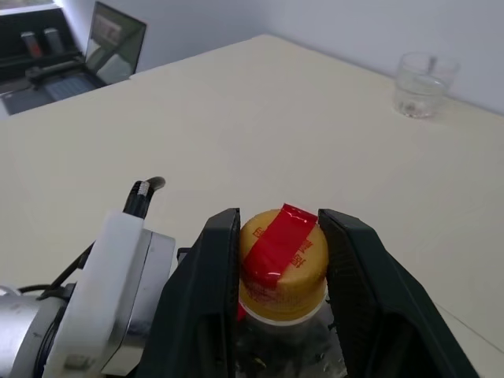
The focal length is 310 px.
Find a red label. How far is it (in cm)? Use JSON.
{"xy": [272, 253], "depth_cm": 8.2}
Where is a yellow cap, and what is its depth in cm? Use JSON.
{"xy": [298, 293], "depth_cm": 7.9}
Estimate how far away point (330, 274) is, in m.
0.085
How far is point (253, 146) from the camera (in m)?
0.449
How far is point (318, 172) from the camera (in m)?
0.407
